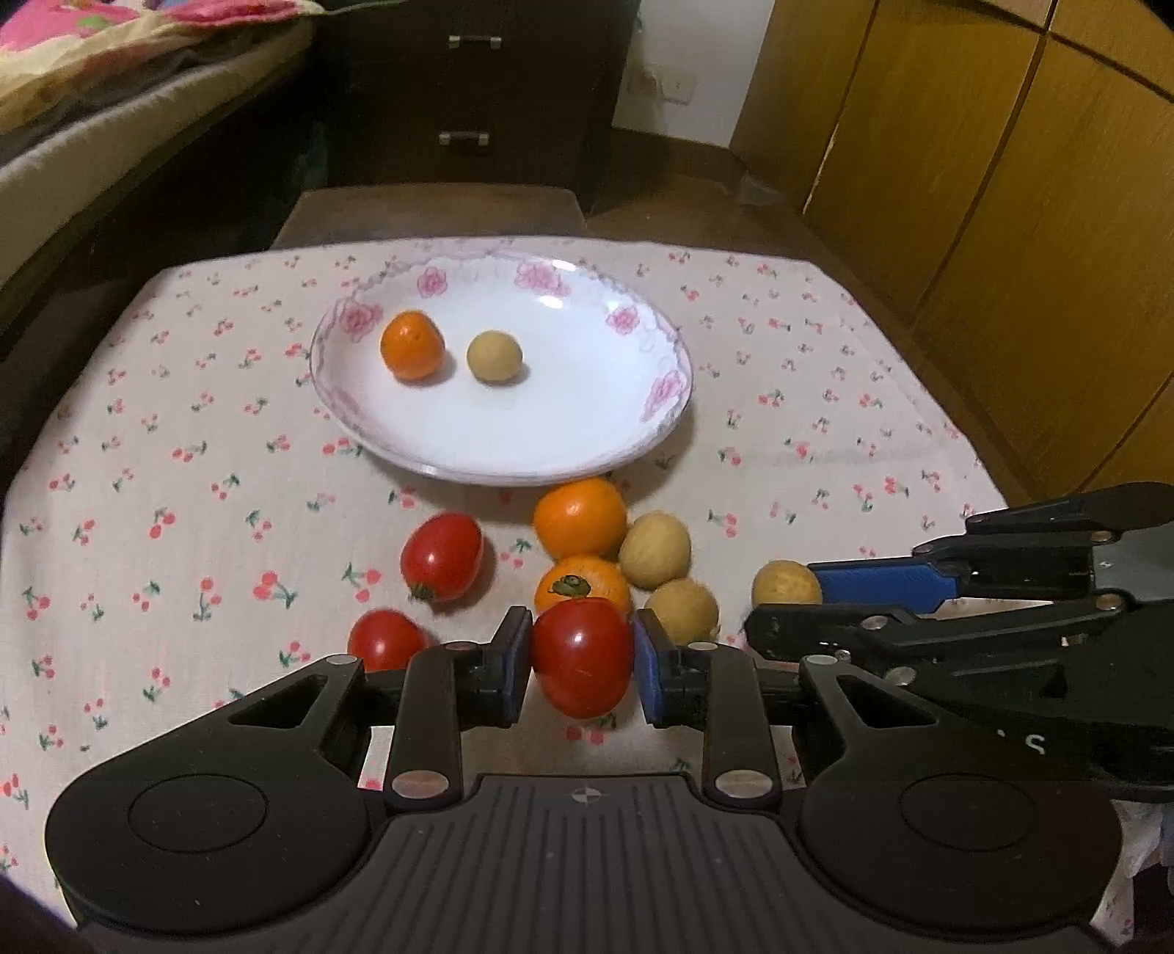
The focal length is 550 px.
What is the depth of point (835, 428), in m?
0.311
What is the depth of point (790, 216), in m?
1.092
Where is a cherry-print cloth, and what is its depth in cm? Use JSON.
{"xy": [202, 538], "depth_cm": 19.2}
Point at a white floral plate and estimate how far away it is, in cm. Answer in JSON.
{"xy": [601, 389], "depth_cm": 28.5}
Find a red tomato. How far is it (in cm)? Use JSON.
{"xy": [580, 643], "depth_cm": 13.8}
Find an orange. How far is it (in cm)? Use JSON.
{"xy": [585, 514], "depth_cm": 20.4}
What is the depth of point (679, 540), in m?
0.214
